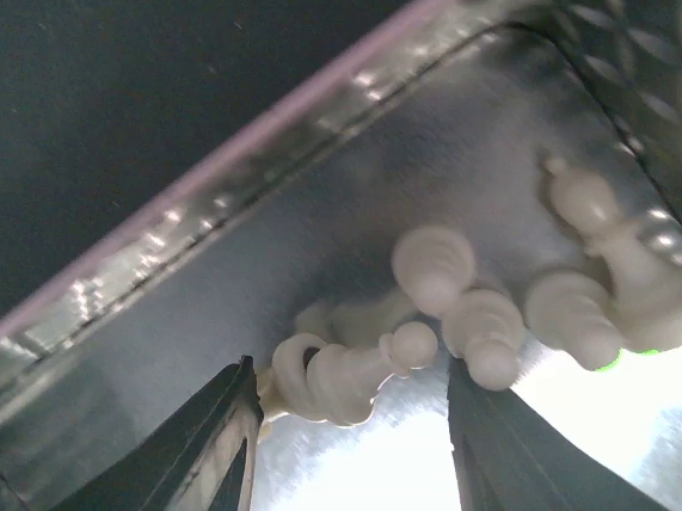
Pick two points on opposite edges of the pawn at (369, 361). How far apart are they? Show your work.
True span ≈ 2.7 cm
Edges: (317, 408), (414, 322)
Apparent span = √((414 - 317)² + (408 - 322)²) = 130 px
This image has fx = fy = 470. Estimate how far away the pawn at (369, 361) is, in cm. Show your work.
Distance from the camera = focal length × true span / apparent span = 470 × 2.7 / 130 = 9.8 cm
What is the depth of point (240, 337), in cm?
10.8
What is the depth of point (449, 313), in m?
0.088
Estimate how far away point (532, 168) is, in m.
0.094
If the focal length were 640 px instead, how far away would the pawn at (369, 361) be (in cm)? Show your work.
Distance from the camera = focal length × true span / apparent span = 640 × 2.7 / 130 = 13.3 cm
